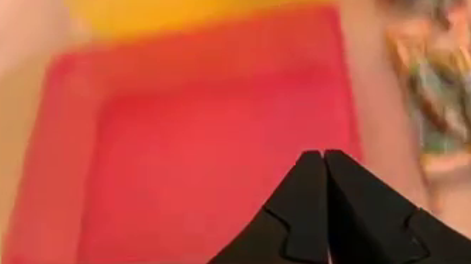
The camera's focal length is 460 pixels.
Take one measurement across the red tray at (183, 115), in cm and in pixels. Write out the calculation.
True span ≈ 26.0 cm
Opposite edges: (21, 181), (353, 114)
Span in pixels = √((353 - 21)² + (181 - 114)²) = 339 px
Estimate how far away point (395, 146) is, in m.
0.358
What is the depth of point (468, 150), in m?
0.325
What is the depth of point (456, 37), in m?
0.373
